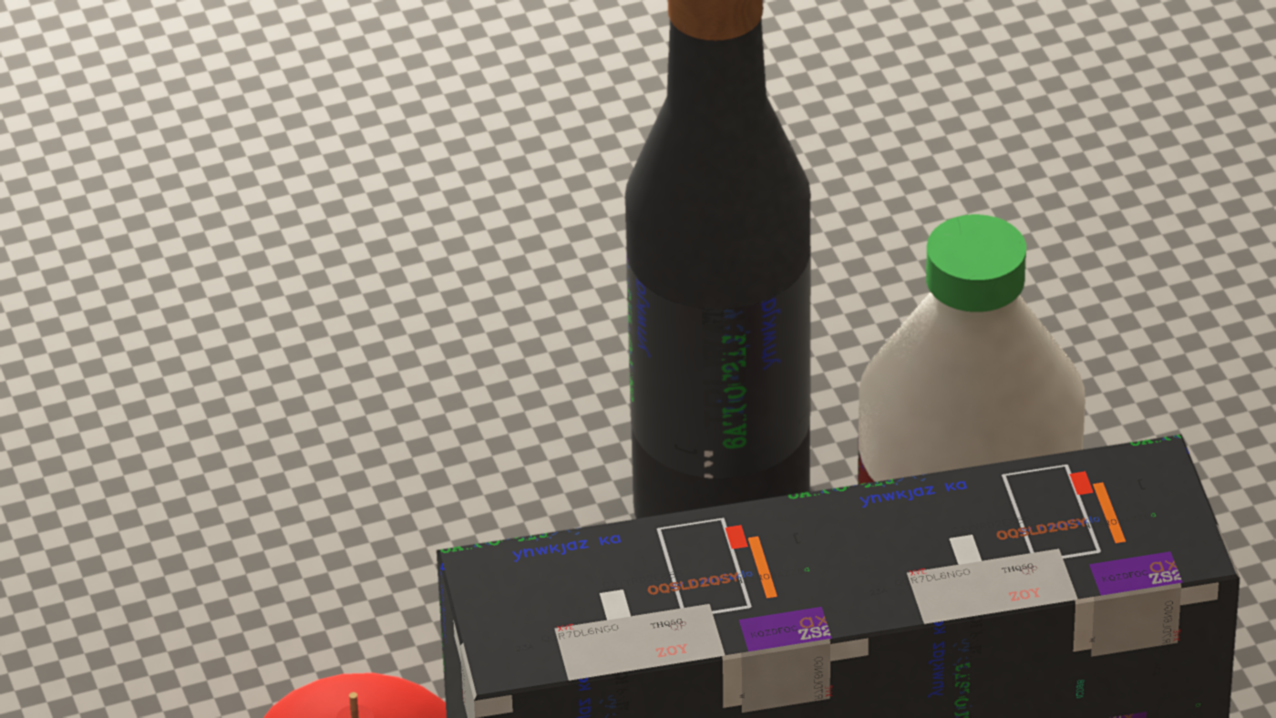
If I'm looking through this camera, how far away is pixel (865, 586)? Report lengths in meters. Number only. 1.39
At what distance from the camera does the bottle near (717, 278) appear? Report lengths in meters. Number only. 1.75
What's the camera depth reading for pixel (715, 16)? Report lengths in meters. Number only. 1.70
If I drew a straight line from pixel (1231, 496) to the bottle near (717, 278), how long would it be? Report lengths in meters. Number only. 0.22
How do pixel (771, 72) and pixel (1023, 441) compare, which is closer to the camera? pixel (1023, 441)
At what distance from the camera does pixel (802, 171) appear? Report lengths in meters. Number only. 1.76
